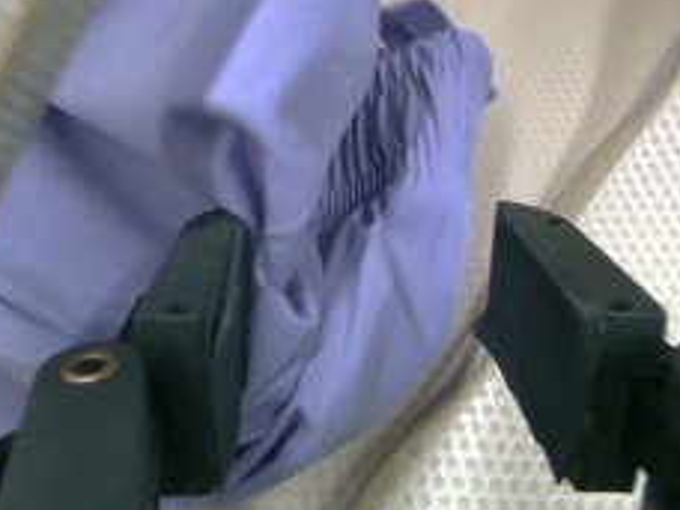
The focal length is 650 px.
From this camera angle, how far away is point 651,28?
0.20 metres

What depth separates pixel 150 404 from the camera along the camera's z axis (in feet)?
0.23

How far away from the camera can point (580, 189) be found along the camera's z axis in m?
0.18

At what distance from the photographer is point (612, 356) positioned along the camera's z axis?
0.07m

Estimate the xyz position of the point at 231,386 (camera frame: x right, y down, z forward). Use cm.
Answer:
(-1.4, 1.6, 8.2)

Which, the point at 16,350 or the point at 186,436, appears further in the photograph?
the point at 16,350

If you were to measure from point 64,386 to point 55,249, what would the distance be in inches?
2.12

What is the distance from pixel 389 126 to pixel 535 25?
3.76 inches

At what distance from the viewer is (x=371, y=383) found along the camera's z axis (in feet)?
0.39

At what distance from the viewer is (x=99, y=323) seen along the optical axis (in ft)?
0.37

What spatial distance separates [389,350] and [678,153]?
112 millimetres

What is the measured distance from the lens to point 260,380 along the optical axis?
9.9 centimetres

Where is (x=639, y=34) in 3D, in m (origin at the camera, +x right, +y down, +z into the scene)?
(0.095, -0.070, 0.205)

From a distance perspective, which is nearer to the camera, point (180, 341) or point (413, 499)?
point (180, 341)

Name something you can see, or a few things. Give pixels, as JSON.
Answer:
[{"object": "purple cloth", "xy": [246, 82]}]

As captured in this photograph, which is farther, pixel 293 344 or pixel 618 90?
pixel 618 90

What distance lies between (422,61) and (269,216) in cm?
6.9

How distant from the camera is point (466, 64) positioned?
154 millimetres
